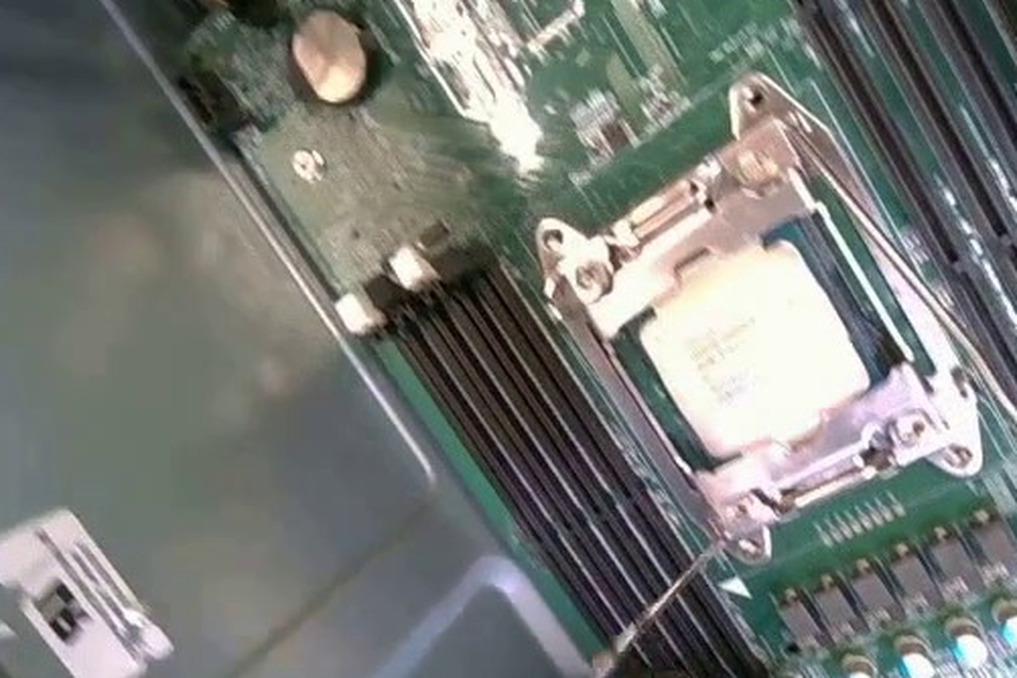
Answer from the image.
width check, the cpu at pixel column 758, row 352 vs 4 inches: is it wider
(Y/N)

N.

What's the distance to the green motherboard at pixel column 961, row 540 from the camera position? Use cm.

That's 19.3 centimeters.

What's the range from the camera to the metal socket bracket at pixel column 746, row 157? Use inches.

6.9 inches or so.

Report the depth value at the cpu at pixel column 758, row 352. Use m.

0.187 meters, roughly.

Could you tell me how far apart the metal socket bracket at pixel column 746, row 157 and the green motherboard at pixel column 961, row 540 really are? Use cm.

Close to 10.4 centimeters.

